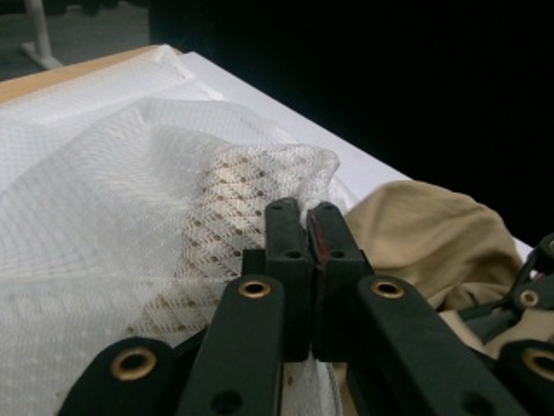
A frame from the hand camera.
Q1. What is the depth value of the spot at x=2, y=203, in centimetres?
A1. ~24.5cm

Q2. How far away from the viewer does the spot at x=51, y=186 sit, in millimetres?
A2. ~254mm

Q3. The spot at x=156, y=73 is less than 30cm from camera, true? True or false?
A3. False

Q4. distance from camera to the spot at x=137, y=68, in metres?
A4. ~0.392m

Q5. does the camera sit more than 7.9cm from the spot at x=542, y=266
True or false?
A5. True

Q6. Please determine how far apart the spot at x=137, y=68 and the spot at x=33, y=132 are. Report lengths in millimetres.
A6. ~136mm

